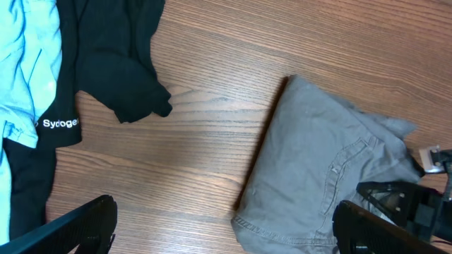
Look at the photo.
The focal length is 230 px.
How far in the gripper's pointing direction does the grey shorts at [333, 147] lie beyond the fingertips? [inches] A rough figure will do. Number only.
10
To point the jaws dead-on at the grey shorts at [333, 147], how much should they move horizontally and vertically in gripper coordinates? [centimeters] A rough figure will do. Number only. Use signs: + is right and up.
17, -12
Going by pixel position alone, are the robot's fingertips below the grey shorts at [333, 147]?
yes
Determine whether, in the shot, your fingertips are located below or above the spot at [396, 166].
below
